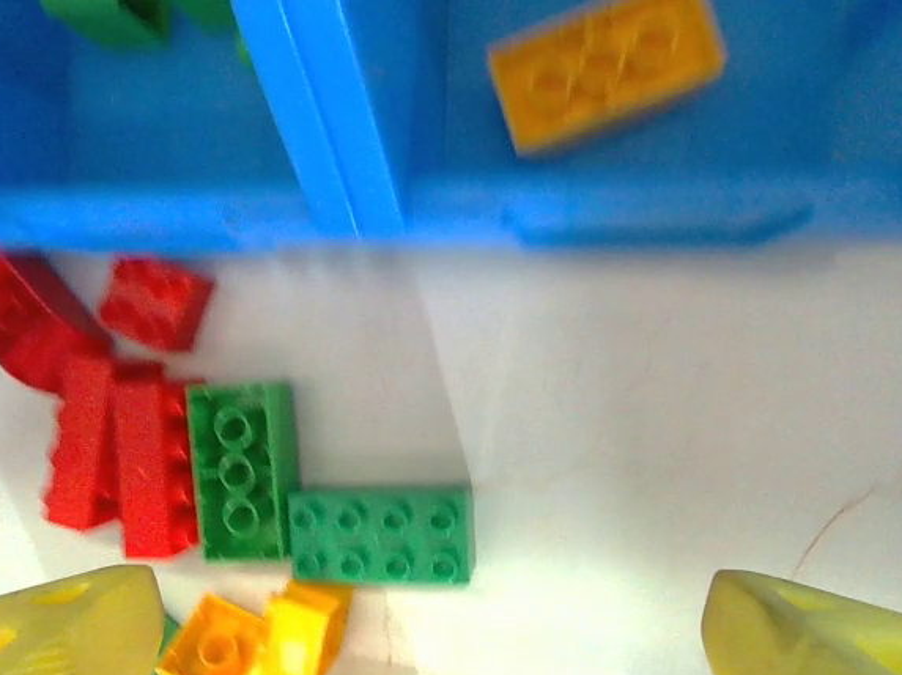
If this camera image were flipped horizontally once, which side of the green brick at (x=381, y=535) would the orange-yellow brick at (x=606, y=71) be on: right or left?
Left.
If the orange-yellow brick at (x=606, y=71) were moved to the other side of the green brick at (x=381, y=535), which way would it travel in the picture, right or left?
Left.
